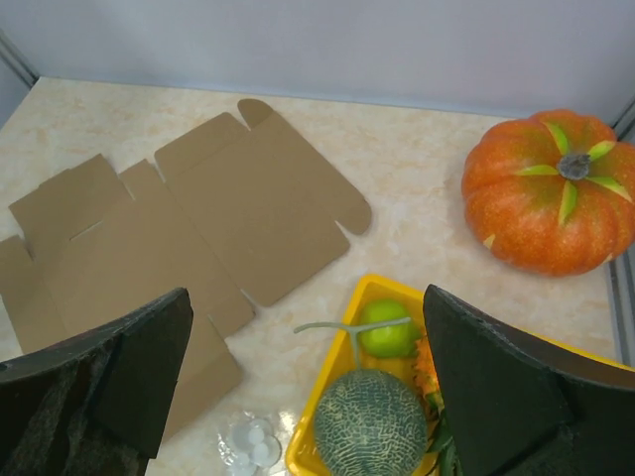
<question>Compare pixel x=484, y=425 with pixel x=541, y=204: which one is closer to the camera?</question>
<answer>Pixel x=484, y=425</answer>
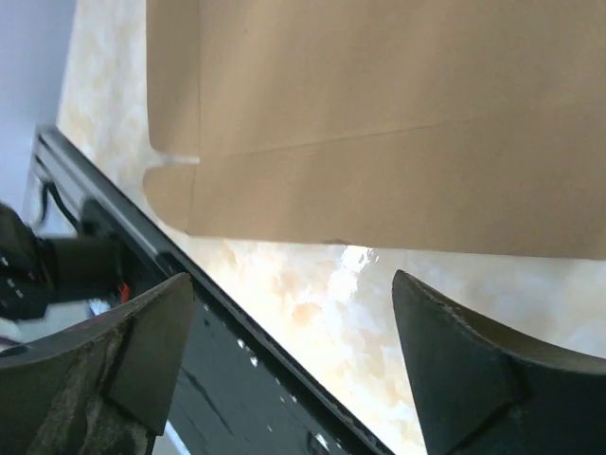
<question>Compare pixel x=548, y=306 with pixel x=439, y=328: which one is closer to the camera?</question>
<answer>Pixel x=439, y=328</answer>
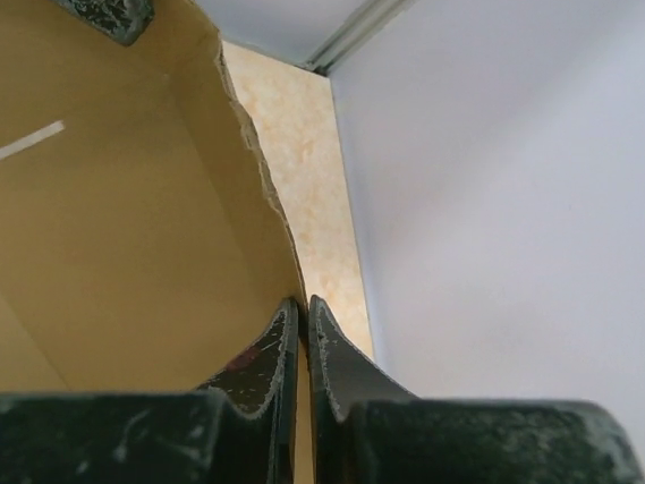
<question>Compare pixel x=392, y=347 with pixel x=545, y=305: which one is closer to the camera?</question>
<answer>Pixel x=545, y=305</answer>
